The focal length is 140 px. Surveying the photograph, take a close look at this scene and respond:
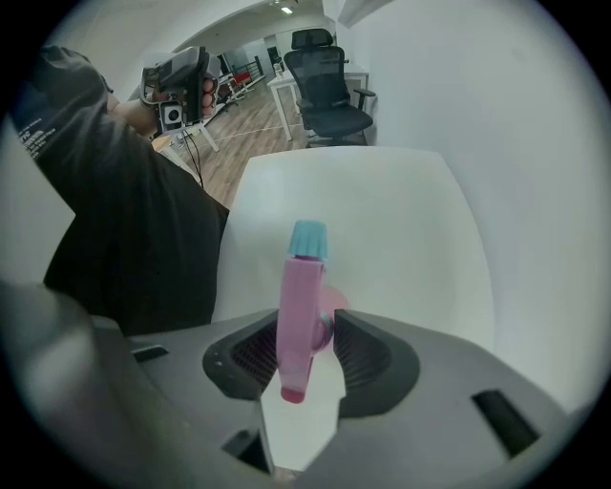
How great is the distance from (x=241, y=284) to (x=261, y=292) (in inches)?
1.94

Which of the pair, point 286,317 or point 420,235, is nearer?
point 286,317

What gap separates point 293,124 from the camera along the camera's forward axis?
1.821m

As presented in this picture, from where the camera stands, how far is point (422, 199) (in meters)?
0.264

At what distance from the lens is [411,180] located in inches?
11.26

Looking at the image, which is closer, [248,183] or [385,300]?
[385,300]

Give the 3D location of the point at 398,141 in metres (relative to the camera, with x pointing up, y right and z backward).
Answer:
(0.544, 0.495, -0.618)

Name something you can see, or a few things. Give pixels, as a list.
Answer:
- teal nozzle [308, 239]

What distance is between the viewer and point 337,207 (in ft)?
0.956

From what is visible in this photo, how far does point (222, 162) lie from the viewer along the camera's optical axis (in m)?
1.781

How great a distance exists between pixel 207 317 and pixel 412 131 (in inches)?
37.98

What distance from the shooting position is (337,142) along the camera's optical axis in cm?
129.8

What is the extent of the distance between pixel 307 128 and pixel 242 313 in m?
1.496

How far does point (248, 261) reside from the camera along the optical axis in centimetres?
28.2

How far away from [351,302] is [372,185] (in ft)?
0.820

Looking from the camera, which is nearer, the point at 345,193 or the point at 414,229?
the point at 414,229

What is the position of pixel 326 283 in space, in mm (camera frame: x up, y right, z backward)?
(-73, 32, -241)

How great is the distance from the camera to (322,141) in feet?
4.536
